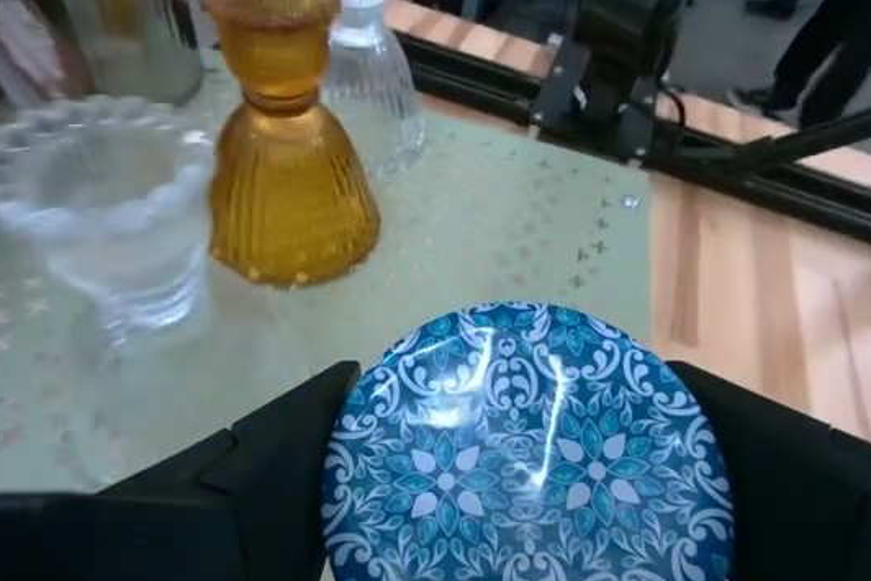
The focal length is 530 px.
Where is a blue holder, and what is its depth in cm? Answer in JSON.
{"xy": [529, 449], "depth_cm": 8.5}
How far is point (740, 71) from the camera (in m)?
2.629
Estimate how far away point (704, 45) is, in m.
2.754
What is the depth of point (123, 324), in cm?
17.0
